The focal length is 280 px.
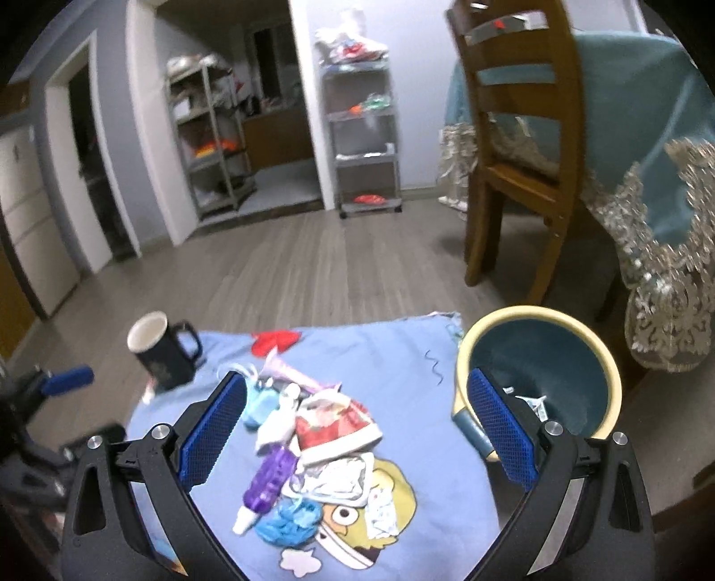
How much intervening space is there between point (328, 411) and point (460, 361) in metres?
0.178

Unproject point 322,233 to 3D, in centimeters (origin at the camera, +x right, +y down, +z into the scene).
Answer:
(-18.1, -30.7, 134.2)

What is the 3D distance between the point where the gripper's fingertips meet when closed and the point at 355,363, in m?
0.270

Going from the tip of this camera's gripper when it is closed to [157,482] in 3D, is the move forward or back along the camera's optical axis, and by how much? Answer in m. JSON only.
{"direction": "back", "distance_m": 0.087}

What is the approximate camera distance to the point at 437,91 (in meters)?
1.195

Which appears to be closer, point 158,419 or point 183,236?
point 158,419

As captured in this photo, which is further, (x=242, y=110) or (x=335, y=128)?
(x=242, y=110)

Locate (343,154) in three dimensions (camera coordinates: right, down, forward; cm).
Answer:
(-8.0, -75.7, 134.7)

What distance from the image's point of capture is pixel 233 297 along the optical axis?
39.33 inches

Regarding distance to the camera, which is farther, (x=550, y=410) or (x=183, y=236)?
(x=183, y=236)

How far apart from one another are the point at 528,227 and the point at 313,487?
1416 mm

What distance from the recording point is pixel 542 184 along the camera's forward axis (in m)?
0.462

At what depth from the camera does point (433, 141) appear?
1394mm

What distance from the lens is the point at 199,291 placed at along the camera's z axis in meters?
1.077

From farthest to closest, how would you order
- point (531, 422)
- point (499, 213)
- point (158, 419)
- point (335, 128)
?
point (335, 128), point (499, 213), point (158, 419), point (531, 422)

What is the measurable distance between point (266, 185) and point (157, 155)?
1.265 meters

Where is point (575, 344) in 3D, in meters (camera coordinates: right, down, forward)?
(0.355, 0.081, 0.342)

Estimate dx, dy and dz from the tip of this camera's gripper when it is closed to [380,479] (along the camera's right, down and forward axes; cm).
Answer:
(2.4, 16.8, 12.6)

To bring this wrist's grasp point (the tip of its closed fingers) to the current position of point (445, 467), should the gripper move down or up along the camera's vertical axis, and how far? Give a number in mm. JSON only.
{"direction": "down", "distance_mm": 153}

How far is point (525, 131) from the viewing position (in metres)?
0.436

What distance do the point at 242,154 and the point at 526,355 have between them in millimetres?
2617

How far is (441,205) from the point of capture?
148.4 centimetres

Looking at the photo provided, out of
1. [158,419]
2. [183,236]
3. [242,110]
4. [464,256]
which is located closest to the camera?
[158,419]

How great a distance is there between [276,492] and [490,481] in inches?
9.95

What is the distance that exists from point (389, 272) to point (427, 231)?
37.6cm

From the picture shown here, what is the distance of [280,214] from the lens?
1.697m

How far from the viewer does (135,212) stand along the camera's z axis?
145.9 cm
